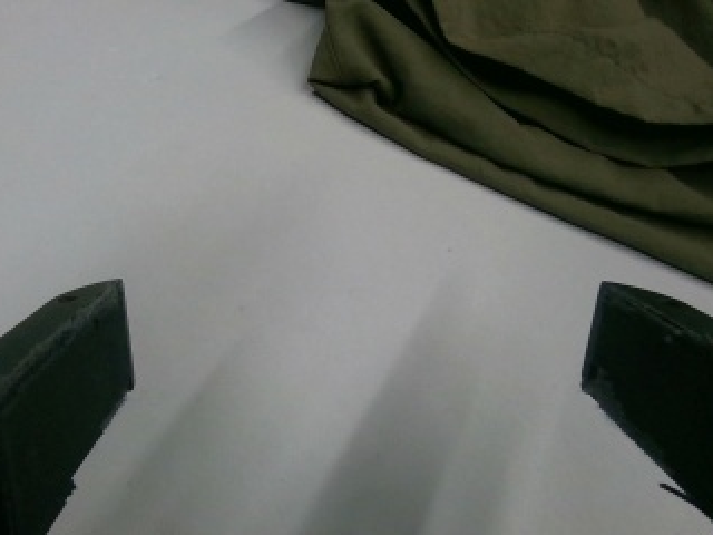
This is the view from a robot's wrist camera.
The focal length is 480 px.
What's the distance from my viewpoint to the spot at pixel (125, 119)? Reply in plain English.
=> Approximately 161 millimeters.
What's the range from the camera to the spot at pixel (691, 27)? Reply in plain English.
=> About 259 millimeters from the camera.
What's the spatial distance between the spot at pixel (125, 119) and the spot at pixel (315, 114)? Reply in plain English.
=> approx 70 millimeters
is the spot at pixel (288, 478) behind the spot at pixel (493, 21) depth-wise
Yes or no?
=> No.
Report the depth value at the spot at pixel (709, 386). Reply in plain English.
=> 71 millimeters, roughly.
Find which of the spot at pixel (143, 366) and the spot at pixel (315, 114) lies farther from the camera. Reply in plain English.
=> Looks like the spot at pixel (315, 114).
